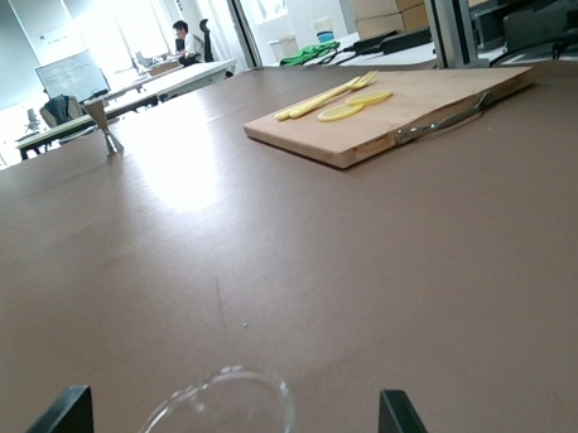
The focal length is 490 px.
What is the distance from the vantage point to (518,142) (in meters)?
0.398

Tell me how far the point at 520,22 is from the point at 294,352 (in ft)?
1.930

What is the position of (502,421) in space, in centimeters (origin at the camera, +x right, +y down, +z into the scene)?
(7.6, 7.3, 17.5)

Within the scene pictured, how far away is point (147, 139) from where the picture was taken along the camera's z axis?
1096mm

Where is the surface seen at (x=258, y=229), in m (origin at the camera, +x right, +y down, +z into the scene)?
(-0.026, 0.011, 0.411)

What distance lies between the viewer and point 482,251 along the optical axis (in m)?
0.275

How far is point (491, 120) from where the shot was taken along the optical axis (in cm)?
46.5

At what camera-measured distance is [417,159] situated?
0.436 metres

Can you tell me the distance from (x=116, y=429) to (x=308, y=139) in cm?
38.4

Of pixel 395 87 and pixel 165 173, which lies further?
pixel 165 173

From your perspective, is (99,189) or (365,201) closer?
(365,201)

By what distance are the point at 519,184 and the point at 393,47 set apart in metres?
0.837

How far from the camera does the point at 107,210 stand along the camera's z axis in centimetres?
63.0

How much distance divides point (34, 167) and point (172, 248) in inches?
42.98

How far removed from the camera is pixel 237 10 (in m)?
1.671

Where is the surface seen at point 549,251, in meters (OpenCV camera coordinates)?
(0.134, 0.018, 0.255)

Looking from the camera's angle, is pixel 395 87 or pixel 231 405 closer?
pixel 231 405

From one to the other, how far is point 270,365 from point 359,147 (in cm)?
27.6

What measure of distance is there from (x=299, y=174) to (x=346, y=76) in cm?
53.2

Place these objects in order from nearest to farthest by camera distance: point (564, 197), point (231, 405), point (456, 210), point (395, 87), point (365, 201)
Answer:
1. point (231, 405)
2. point (564, 197)
3. point (456, 210)
4. point (365, 201)
5. point (395, 87)

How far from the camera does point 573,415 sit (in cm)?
16.8

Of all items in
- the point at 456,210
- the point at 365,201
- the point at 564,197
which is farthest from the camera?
the point at 365,201

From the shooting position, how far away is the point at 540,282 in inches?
9.28
